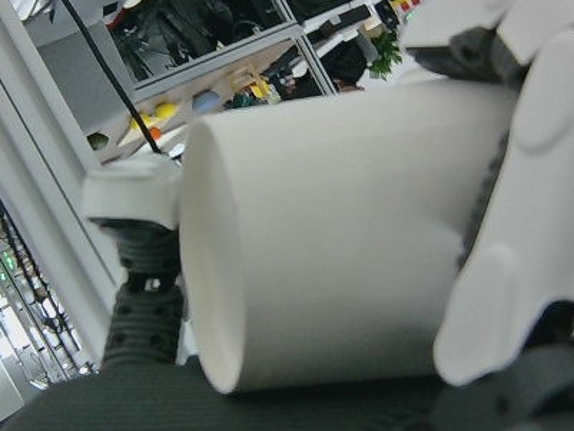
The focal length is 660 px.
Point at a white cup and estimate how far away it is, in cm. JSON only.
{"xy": [327, 208], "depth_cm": 10.0}
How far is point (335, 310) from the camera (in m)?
0.099
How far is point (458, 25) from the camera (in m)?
0.108
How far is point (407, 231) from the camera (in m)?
0.100
